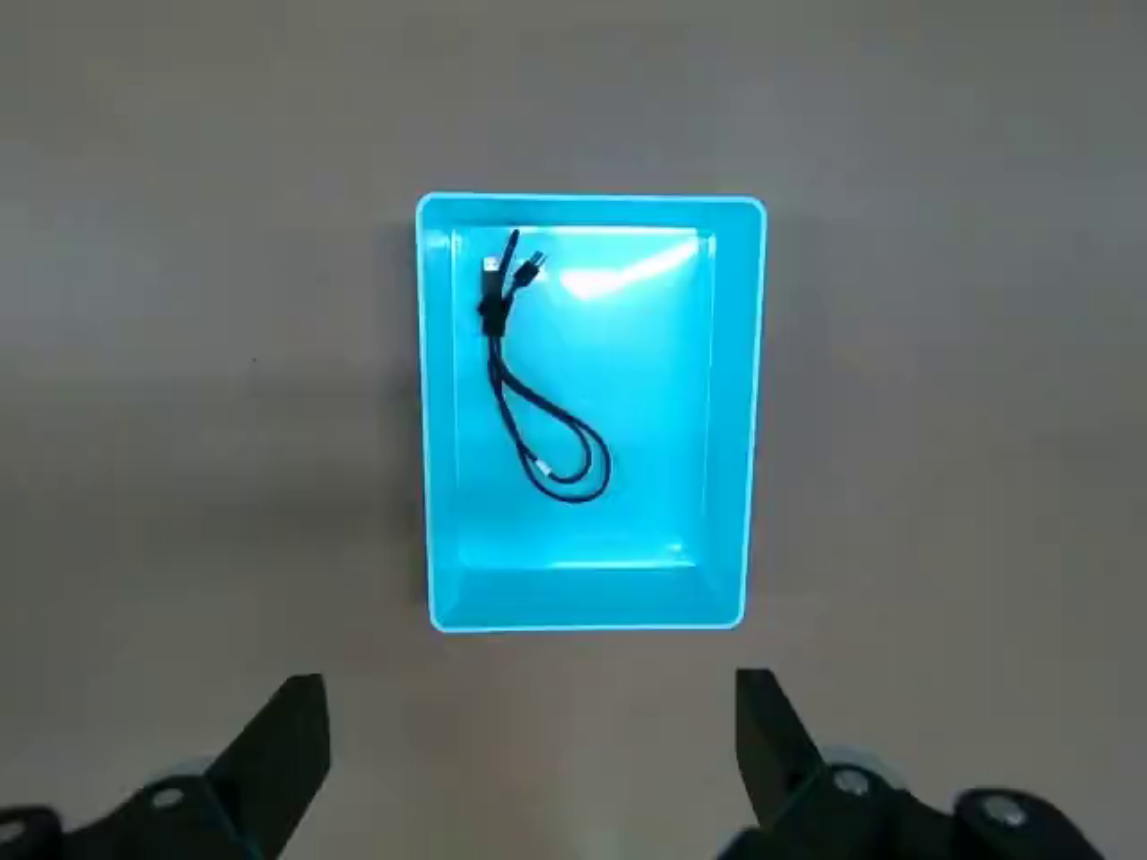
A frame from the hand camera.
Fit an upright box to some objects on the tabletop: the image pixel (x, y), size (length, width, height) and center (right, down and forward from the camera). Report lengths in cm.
blue plastic tray: [644, 318]; [32.6, 24.7, 8.7]; [1.0, -1.2, 55.4] cm

